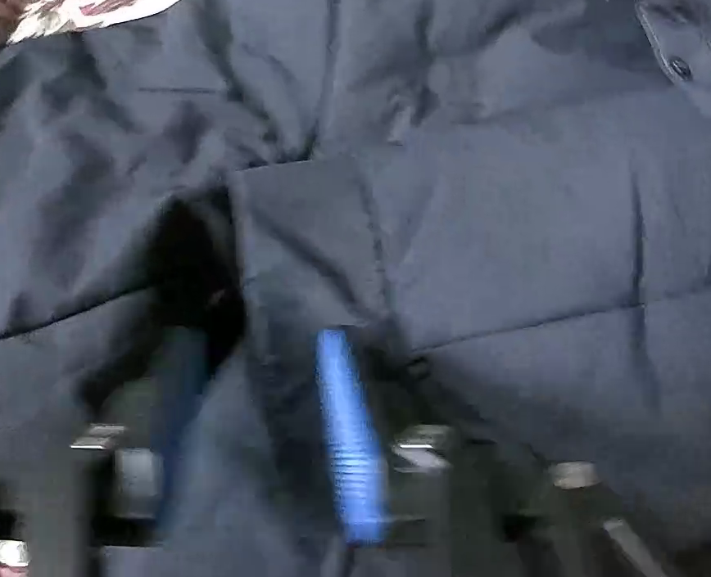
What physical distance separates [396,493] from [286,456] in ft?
0.190

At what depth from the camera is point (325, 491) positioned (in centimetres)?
12.0

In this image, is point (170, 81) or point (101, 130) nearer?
point (101, 130)

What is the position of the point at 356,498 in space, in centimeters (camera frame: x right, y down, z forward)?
(0.1, 3.4, 7.7)

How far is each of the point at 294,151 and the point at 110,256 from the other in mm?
74

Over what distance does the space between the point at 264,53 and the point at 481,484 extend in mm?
180

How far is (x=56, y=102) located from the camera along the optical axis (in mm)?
153

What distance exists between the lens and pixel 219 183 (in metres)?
0.147

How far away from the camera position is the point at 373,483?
0.075 metres

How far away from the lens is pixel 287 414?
5.05 inches

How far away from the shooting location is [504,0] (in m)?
0.191

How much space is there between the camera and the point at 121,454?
6.9cm

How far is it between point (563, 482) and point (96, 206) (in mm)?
138

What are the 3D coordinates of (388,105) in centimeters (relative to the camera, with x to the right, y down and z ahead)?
(1.4, -6.7, 17.8)

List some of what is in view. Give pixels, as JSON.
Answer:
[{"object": "cuff", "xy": [305, 225]}, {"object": "navy jacket", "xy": [499, 183]}]

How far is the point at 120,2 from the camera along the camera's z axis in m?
0.241

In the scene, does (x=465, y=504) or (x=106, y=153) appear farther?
(x=106, y=153)

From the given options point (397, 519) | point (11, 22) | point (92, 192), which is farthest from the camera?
point (11, 22)
